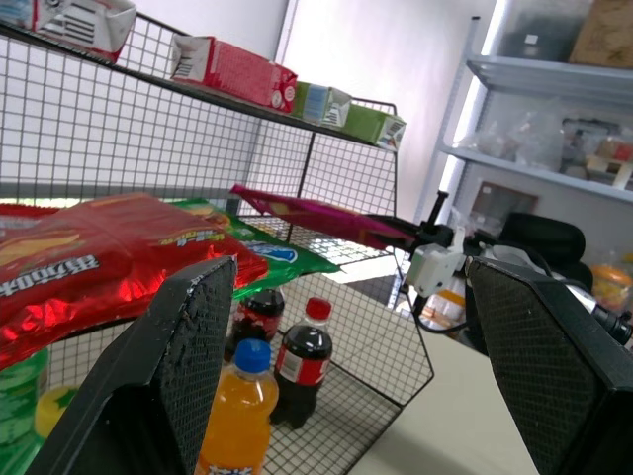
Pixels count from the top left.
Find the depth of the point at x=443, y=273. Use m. 0.359 m
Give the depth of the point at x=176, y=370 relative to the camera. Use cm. 6.5 cm
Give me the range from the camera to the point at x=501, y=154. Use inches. 60.0 in
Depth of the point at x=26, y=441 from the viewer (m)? 0.264 m
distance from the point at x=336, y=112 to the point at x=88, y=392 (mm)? 403 mm
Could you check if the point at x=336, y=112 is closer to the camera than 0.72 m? Yes
